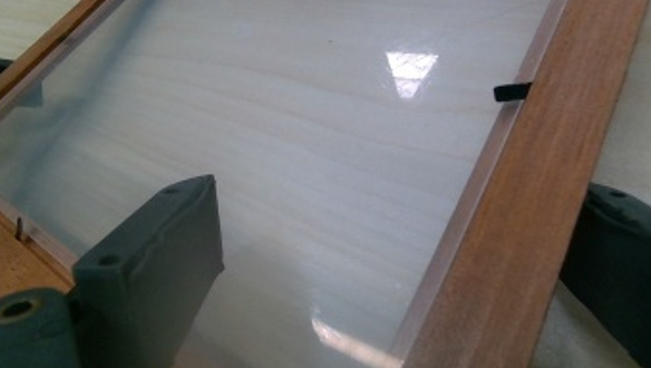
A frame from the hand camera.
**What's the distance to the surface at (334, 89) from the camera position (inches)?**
About 6.3in.

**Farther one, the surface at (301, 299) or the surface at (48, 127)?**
The surface at (48, 127).

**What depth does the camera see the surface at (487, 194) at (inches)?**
About 2.9in.

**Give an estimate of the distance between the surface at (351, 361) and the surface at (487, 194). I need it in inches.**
About 2.6in.

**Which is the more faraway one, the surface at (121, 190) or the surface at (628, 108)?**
The surface at (121, 190).

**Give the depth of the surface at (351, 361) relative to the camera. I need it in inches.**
About 4.5in.

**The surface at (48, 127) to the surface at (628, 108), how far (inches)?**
About 10.7in.

